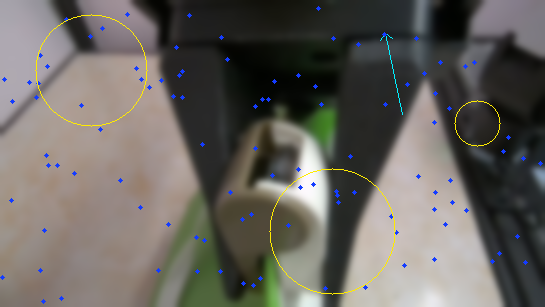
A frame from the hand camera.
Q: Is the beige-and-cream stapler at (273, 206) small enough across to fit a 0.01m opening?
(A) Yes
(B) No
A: B
